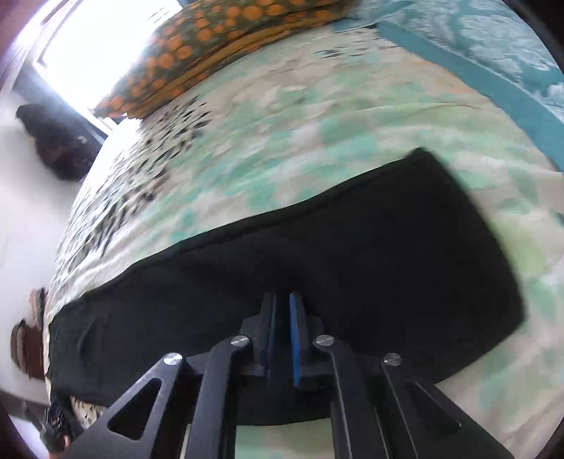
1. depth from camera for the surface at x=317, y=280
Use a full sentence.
From the lens, the surface at x=317, y=280 is about 4.7 inches away.
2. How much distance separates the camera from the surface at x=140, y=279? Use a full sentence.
The z-distance from the camera to the surface at x=140, y=279 is 7.2 inches.
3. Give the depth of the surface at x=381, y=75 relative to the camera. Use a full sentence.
The range from the camera to the surface at x=381, y=75 is 7.3 inches.
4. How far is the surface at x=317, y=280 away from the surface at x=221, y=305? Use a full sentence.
From the surface at x=317, y=280 to the surface at x=221, y=305 it is 2.6 inches.
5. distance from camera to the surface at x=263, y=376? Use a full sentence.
The picture puts the surface at x=263, y=376 at a depth of 2.4 inches.
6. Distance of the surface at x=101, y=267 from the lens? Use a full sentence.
The surface at x=101, y=267 is at a depth of 10.0 inches.
